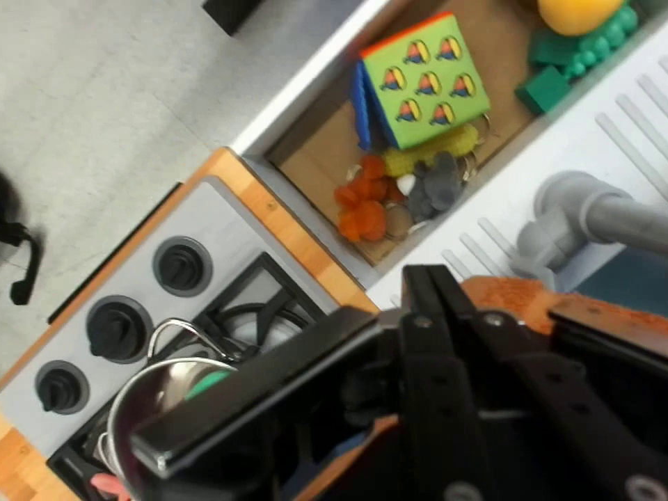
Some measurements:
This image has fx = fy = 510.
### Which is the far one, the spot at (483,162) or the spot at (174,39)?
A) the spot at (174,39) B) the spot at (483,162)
A) the spot at (174,39)

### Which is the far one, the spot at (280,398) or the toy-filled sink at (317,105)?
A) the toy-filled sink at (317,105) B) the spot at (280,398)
A) the toy-filled sink at (317,105)

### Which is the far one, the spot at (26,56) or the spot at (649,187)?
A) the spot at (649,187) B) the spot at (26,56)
B) the spot at (26,56)

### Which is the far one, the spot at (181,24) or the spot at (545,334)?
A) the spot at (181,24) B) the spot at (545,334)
A) the spot at (181,24)

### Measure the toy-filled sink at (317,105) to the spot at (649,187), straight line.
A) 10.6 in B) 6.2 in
A) 10.6 in

